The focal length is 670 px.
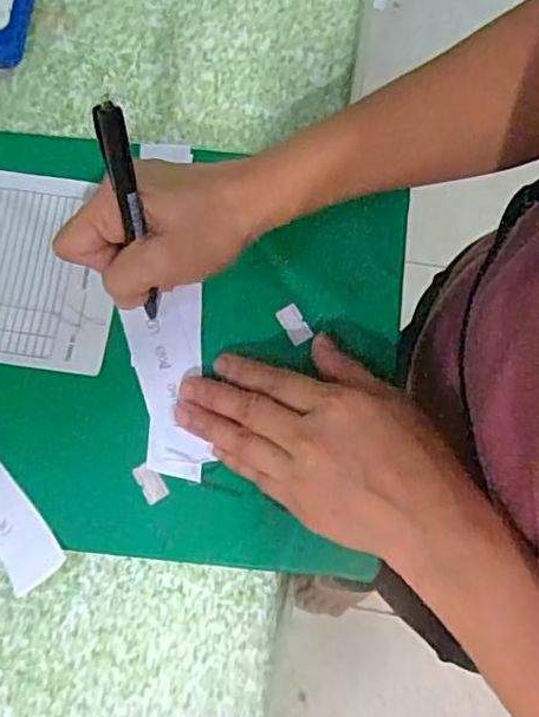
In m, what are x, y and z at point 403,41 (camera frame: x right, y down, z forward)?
(0.269, -0.636, 1.284)

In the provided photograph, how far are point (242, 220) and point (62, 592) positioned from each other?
0.709ft

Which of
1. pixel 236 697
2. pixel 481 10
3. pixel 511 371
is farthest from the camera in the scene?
pixel 481 10

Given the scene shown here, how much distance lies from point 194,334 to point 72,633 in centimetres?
16.6

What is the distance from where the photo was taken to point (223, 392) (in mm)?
351

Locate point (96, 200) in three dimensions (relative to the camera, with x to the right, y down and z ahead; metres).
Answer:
(-0.083, -0.077, 0.318)

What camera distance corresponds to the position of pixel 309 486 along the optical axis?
0.312m

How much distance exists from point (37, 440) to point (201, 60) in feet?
0.786

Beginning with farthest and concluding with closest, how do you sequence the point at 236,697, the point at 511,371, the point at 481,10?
the point at 481,10
the point at 236,697
the point at 511,371

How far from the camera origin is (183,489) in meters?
0.359

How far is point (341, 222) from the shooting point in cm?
36.4

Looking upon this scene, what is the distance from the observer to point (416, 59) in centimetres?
130.3

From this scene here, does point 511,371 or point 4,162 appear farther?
point 4,162

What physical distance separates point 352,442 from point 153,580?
5.40 inches

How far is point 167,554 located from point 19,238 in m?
0.195

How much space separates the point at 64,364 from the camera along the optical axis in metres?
0.371

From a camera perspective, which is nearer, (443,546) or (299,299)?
(443,546)

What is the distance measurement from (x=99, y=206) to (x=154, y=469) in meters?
0.140

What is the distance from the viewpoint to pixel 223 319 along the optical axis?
0.367m

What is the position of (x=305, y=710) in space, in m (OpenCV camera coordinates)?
(0.059, 0.564, 1.122)

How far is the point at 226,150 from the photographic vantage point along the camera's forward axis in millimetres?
383

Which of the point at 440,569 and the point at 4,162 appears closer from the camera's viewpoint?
the point at 440,569

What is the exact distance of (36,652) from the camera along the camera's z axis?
0.361 m
